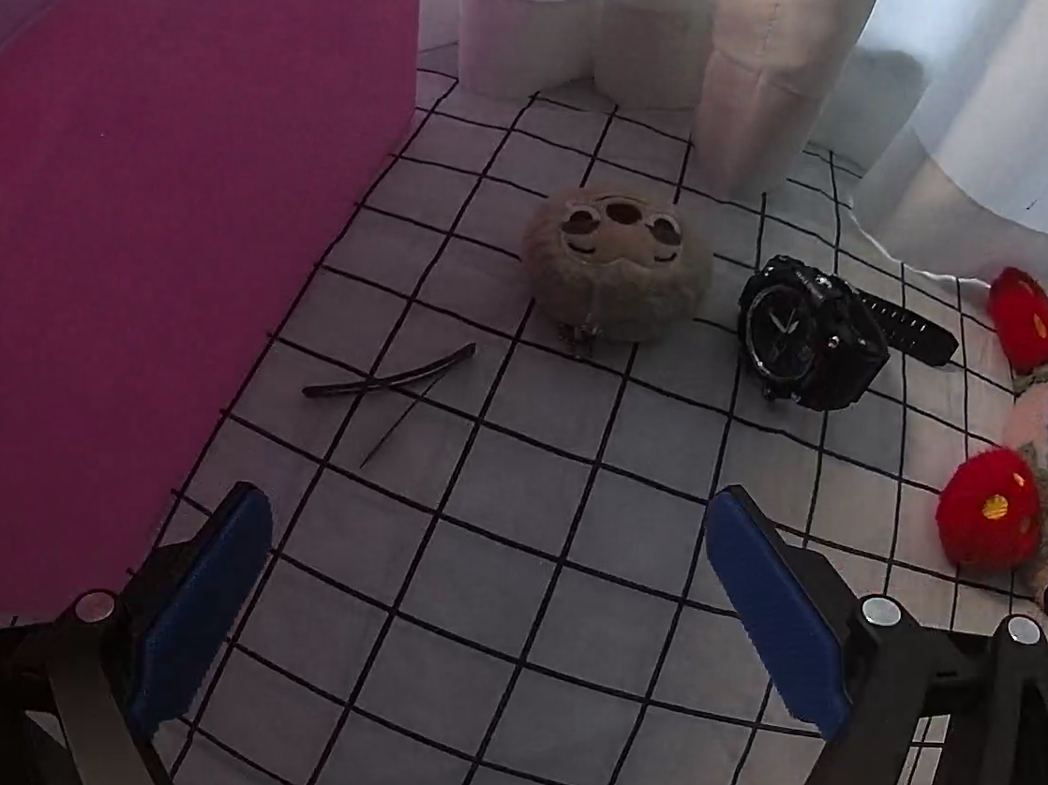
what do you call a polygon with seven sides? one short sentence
a seven-sided polygon is called a heptagon.

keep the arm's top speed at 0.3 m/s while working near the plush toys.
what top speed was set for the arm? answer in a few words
0.3 m/s

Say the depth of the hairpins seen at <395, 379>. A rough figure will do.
Roughly 9 in from the viewpoint.

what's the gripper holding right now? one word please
nothing

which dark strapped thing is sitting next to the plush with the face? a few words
the black watch

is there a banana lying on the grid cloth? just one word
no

